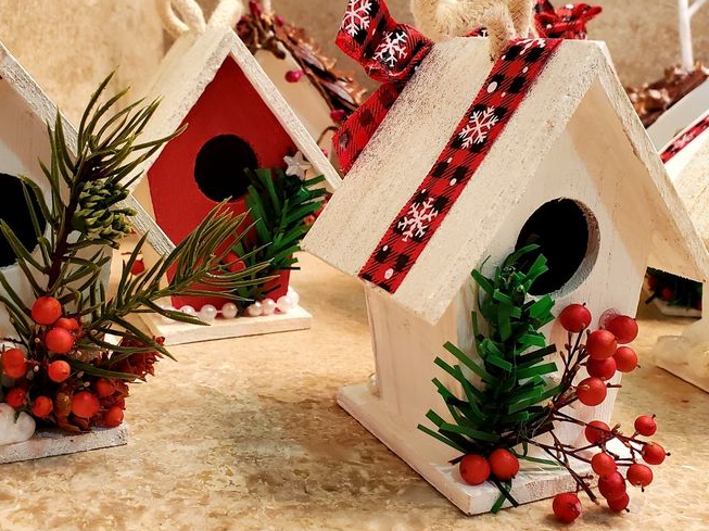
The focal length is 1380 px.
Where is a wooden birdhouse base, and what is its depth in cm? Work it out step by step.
Location: (438, 466)
Opposite edges: (338, 403), (570, 490)
Size in the image = sqrt((570 - 338)**2 + (490 - 403)**2) = 248 px
True size ~ 7.2 cm
Depth = focal length * true size / size in the image = 1380 * 7.2 / 248 = 40.1 cm
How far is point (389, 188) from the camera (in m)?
0.40
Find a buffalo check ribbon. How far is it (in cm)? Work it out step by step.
Location: (457, 162)
Opposite edges: (375, 283), (542, 38)
Size in the image = sqrt((542 - 375)**2 + (283 - 38)**2) = 297 px
True size ~ 8.1 cm
Depth = focal length * true size / size in the image = 1380 * 8.1 / 297 = 37.6 cm
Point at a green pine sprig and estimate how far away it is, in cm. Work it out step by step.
Location: (499, 367)
Opposite edges: (497, 506), (528, 245)
Size in the image = sqrt((528 - 497)**2 + (506 - 245)**2) = 263 px
True size ~ 7.2 cm
Depth = focal length * true size / size in the image = 1380 * 7.2 / 263 = 37.8 cm
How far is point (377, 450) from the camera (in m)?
0.42
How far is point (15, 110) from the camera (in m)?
0.39
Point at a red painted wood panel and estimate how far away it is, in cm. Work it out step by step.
Location: (204, 126)
Opposite edges: (174, 304), (248, 80)
Size in the image = sqrt((248 - 174)**2 + (304 - 80)**2) = 236 px
True size ~ 9.0 cm
Depth = focal length * true size / size in the image = 1380 * 9.0 / 236 = 52.6 cm
